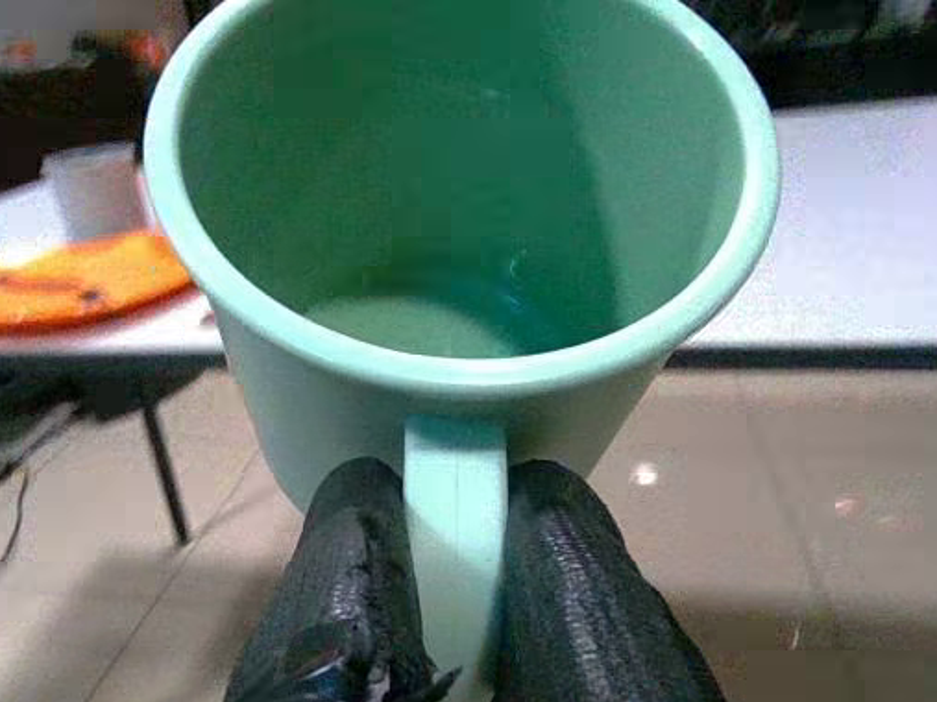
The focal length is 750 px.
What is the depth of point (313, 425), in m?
0.097
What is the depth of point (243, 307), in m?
0.083
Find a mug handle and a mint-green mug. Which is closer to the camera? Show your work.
Mug handle: at (455, 457), depth ≈ 8.3 cm
Mint-green mug: at (455, 217), depth ≈ 15.7 cm
Compare the depths: 8.3 < 15.7
Answer: mug handle
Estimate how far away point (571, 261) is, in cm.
14.8
